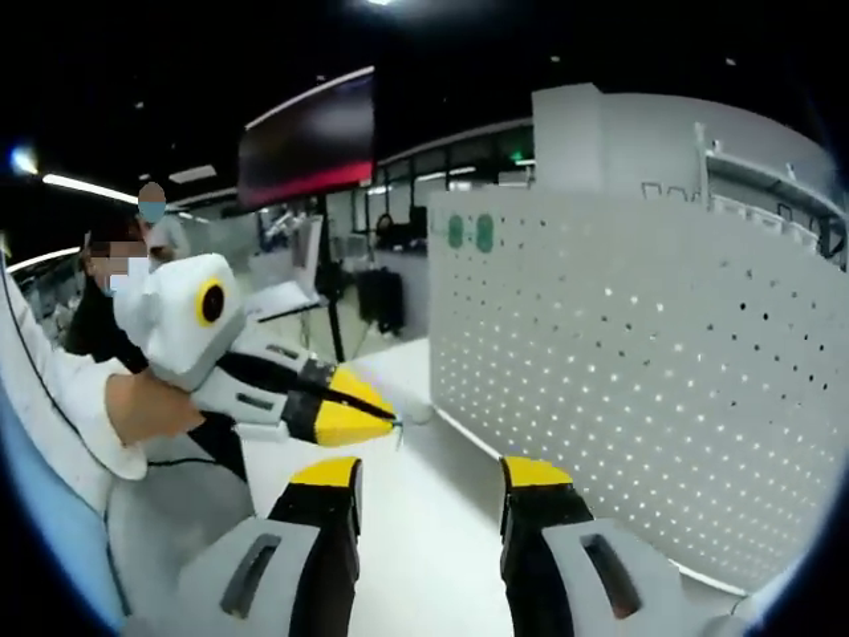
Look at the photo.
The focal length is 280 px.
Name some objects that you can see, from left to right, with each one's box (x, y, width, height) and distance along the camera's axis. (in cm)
1. large flat screen: [237, 69, 137, 141]; 58.8 cm
2. black suitcase: [357, 268, 48, 66]; 269.6 cm

